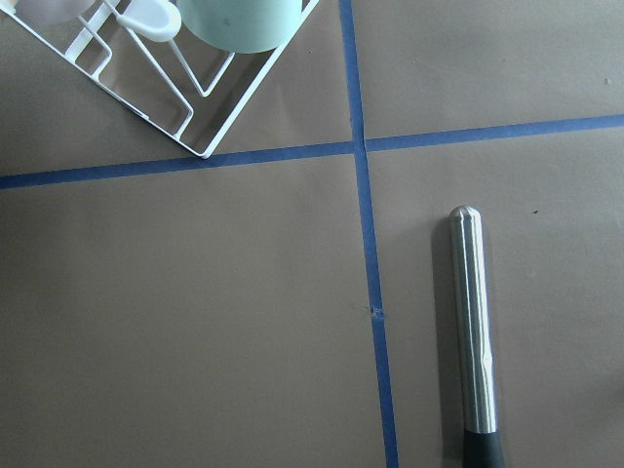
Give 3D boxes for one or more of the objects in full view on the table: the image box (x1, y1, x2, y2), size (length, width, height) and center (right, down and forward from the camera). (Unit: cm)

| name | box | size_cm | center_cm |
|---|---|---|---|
| silver metal utensil handle | [449, 206, 498, 434] | [17.0, 2.6, 2.2] | [12.3, 6.5, 35.2] |

